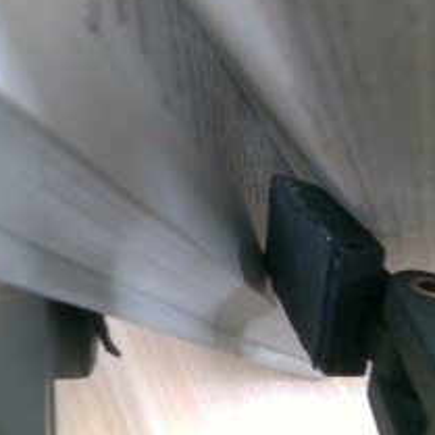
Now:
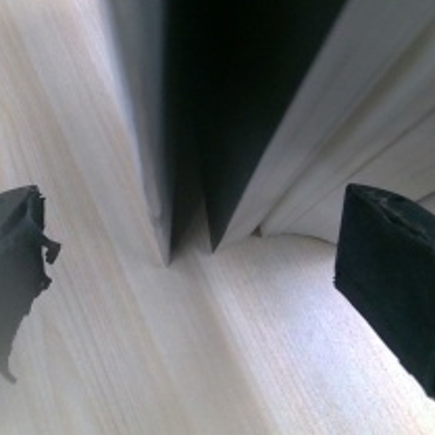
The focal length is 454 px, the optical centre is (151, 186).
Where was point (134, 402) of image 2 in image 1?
out of view
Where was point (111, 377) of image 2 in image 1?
out of view
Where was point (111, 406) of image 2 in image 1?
out of view
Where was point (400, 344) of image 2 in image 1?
on the gripper
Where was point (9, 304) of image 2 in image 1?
on the gripper
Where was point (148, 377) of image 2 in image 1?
out of view
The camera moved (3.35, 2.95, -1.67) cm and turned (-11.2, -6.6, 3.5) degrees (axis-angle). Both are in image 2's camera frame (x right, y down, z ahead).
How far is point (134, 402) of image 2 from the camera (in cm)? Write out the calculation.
Same point in image 1: out of view, so can't triangulate
Depth by eye ≈ 18.3 cm
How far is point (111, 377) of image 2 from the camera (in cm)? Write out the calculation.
Same point in image 1: out of view, so can't triangulate
Depth by eye ≈ 18.6 cm
